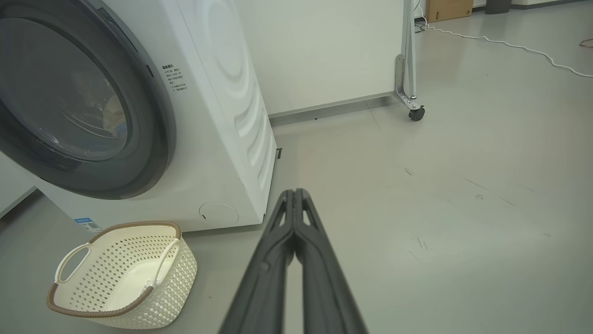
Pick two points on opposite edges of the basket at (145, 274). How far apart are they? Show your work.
Real span ≈ 31.0 cm
Opposite edges: (67, 254), (190, 287)
Span in pixels = √((190 − 67)² + (287 − 254)²) = 127 px
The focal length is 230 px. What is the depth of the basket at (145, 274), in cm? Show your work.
Depth = focal length × real span ÷ span in pixels = 230 × 31.0 ÷ 127 = 56.1 cm
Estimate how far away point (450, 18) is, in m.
2.49
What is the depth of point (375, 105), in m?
1.16
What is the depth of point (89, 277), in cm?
55.0
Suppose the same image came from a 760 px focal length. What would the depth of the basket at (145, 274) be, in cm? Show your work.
Depth = focal length × real span ÷ span in pixels = 760 × 31.0 ÷ 127 = 185.5 cm
